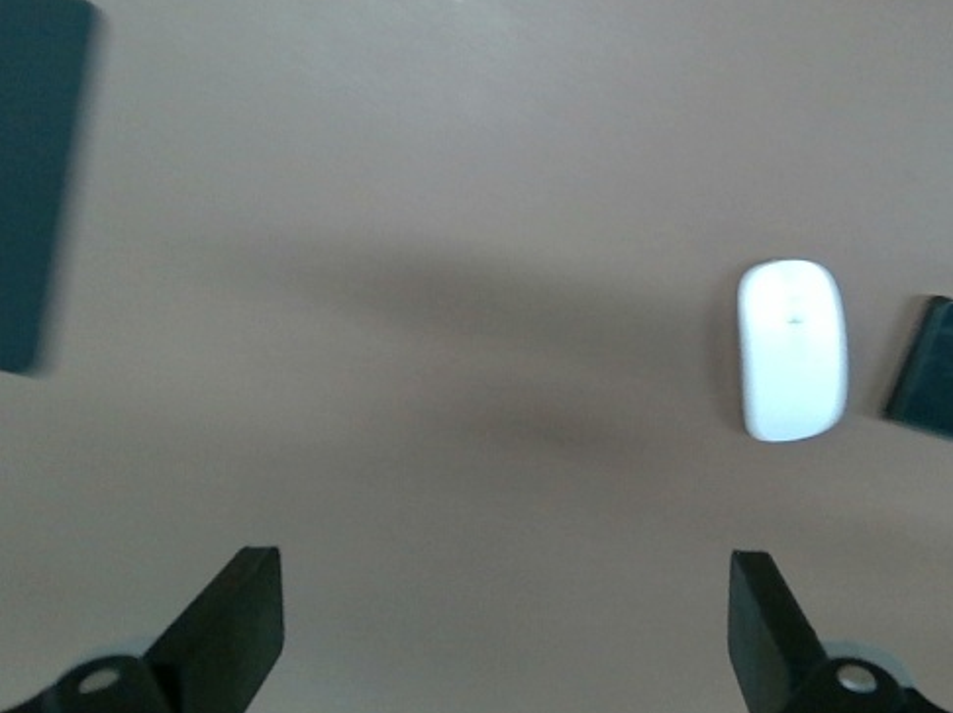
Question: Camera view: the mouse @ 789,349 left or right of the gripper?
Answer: Right.

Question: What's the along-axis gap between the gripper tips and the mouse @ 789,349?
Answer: 290mm.

